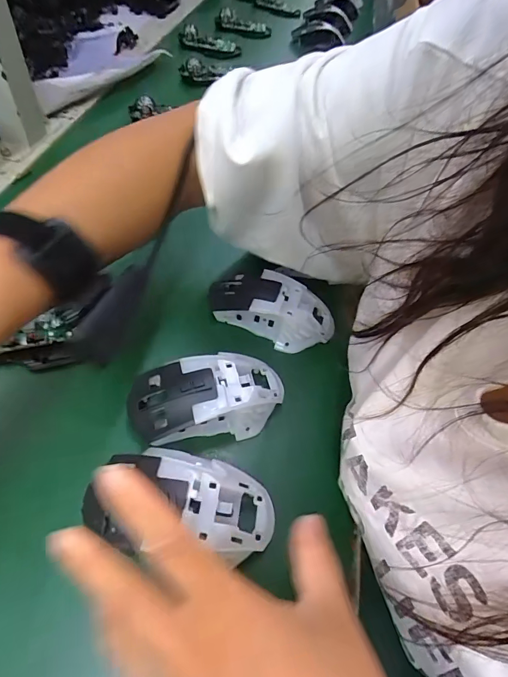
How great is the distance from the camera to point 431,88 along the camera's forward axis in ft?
0.63

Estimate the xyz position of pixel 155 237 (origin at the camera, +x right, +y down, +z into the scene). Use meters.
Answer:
(-0.075, -0.077, 0.289)

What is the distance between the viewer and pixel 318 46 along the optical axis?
800 millimetres

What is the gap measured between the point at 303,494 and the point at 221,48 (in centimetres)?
81.1

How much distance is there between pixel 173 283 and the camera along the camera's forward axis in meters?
0.36

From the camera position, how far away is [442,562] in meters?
0.18

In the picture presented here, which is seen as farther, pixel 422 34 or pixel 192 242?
pixel 192 242

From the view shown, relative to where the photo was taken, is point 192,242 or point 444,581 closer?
point 444,581

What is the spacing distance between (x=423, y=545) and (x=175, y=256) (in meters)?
0.31

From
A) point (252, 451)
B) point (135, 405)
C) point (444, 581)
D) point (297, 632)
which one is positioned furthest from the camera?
point (252, 451)

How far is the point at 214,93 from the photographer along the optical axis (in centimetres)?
25.0

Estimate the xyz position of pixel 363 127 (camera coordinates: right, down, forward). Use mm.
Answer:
(62, -119, 215)

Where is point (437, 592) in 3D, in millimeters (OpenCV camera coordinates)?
(86, 119, 178)

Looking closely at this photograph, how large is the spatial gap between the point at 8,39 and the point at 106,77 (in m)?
0.18

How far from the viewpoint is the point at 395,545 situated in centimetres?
19.5

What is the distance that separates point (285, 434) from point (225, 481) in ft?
0.32

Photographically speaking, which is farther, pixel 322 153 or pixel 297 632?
pixel 322 153

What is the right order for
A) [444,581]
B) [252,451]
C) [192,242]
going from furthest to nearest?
[192,242]
[252,451]
[444,581]

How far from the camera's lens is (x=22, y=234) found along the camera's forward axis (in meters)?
0.20

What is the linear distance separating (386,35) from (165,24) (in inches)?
30.70

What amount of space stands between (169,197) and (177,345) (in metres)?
0.12

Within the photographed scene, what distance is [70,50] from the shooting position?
2.040 feet

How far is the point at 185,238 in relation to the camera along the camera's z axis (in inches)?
14.36
